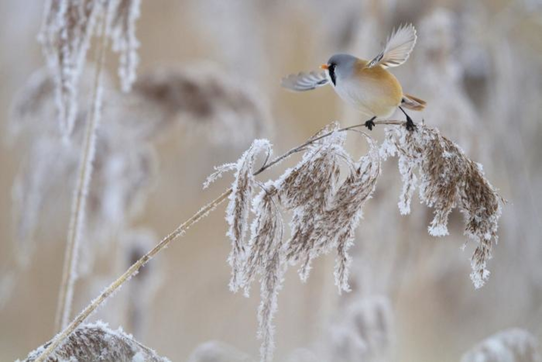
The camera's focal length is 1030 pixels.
how far between the frost-covered stem near (x=81, y=193) and pixel (x=108, y=33)
A rough figure will do. Answer in a sentence.
Answer: My estimate is 13 cm.
How much distance separates the camera from the small bird near (x=367, y=79)? A rough figure will do. Tell me briefly.
Answer: Approximately 71 cm.
Does the frost-covered stem near (x=81, y=193) sit beyond the 100 cm mark from the camera? True or false?
Answer: false
Can you tell me which is farther away, pixel (x=457, y=201) or pixel (x=108, y=33)? Tell me briefly.
Answer: Pixel (x=108, y=33), by depth.
how far away is pixel (x=346, y=182) from the camera in this shot
A rough figure will do. Tell me briefly.
Answer: Close to 69 cm.
